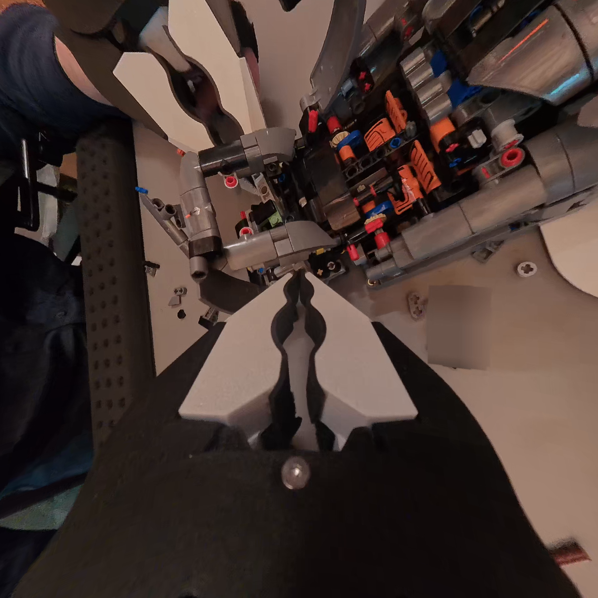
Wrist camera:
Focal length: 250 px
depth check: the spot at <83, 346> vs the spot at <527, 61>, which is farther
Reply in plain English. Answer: That would be the spot at <83, 346>.
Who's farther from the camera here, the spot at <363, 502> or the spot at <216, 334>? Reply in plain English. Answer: Farther: the spot at <216, 334>
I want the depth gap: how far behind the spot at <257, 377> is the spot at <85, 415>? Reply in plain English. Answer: Roughly 28.5 cm.
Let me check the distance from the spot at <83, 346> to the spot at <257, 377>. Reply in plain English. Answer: Roughly 37.8 cm.
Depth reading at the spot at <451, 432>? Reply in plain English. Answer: About 6.0 cm.
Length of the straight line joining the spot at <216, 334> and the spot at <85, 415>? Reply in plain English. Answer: About 41.6 cm.
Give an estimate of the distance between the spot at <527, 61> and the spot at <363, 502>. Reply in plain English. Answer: It comes to 12.8 cm.
